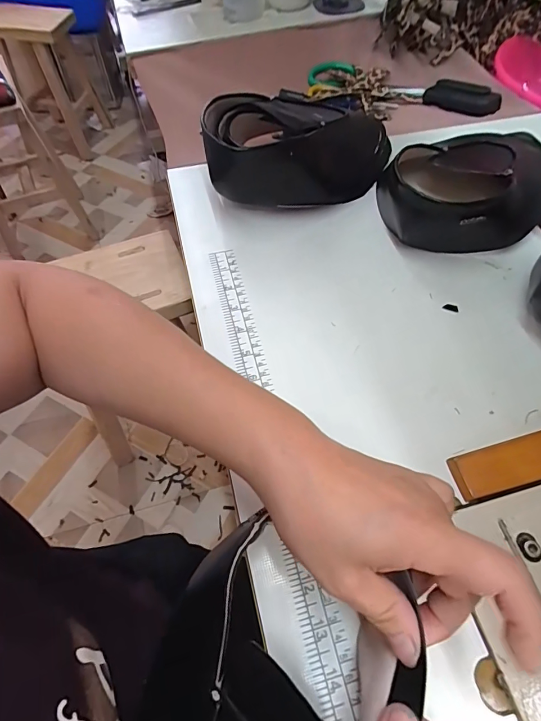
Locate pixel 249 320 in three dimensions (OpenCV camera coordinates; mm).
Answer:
(-18, -36, 369)

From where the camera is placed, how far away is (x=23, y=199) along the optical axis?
133.1cm

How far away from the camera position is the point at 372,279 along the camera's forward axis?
0.392 meters

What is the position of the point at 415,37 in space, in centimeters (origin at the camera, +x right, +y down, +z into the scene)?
(23.2, -51.8, 65.8)

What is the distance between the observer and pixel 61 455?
1069 mm

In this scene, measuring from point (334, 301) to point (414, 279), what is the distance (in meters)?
0.087

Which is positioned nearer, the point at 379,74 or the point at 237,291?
the point at 237,291

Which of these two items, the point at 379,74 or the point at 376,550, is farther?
the point at 379,74

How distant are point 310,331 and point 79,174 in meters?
1.649

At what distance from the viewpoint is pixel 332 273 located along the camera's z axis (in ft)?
1.291

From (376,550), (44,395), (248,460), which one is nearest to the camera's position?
(376,550)

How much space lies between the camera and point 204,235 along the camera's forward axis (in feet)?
1.382

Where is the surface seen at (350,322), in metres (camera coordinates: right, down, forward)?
(0.072, -0.034, 0.370)

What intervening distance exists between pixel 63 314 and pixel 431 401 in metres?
0.272

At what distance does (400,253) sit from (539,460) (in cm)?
22.5

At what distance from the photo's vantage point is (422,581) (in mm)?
219

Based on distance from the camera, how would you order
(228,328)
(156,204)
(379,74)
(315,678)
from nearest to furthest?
1. (315,678)
2. (228,328)
3. (379,74)
4. (156,204)

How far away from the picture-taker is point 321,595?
260 millimetres

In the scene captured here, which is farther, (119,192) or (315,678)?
(119,192)

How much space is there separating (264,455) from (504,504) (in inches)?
7.51

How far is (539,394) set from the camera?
1.097ft

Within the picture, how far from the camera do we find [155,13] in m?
0.724

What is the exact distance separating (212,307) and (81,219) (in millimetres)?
1312
